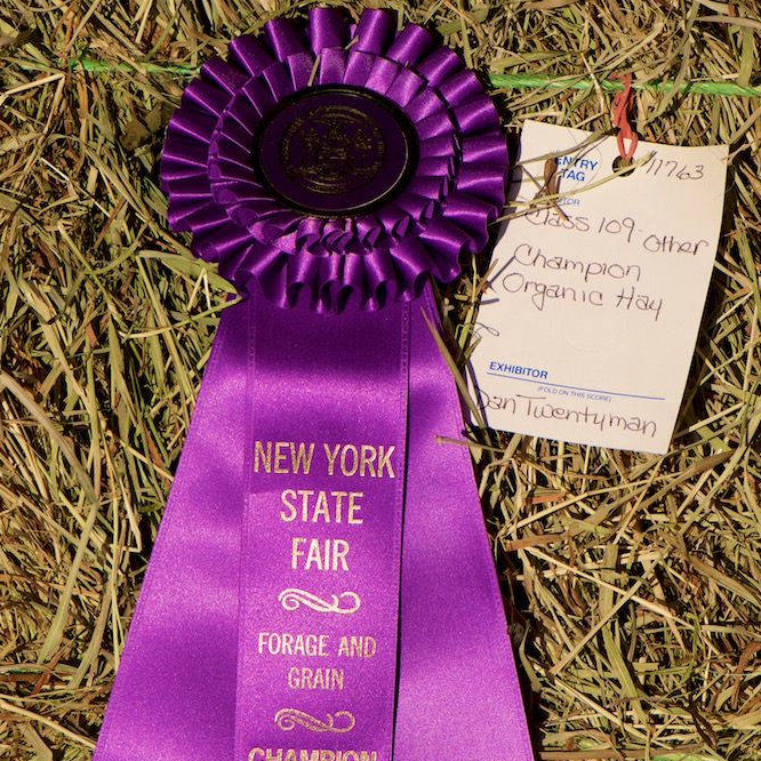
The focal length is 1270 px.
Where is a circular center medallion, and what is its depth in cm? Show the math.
Pixel: (334, 150)
Opposite edges: (254, 152), (417, 150)
Span in the image = √((417 - 254)² + (152 - 150)²) = 163 px
Actual span ≈ 5.3 cm
Depth = focal length × actual span / span in the image = 1270 × 5.3 / 163 = 41.3 cm
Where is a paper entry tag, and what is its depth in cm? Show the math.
Pixel: (597, 290)
Opposite edges: (560, 439), (642, 142)
Span in the image = √((642 - 560)² + (439 - 142)²) = 308 px
Actual span ≈ 10.3 cm
Depth = focal length × actual span / span in the image = 1270 × 10.3 / 308 = 42.5 cm
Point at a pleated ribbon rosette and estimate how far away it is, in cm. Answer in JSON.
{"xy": [326, 502], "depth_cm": 42.3}
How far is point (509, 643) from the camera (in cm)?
42.2
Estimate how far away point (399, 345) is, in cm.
42.3
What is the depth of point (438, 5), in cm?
42.0
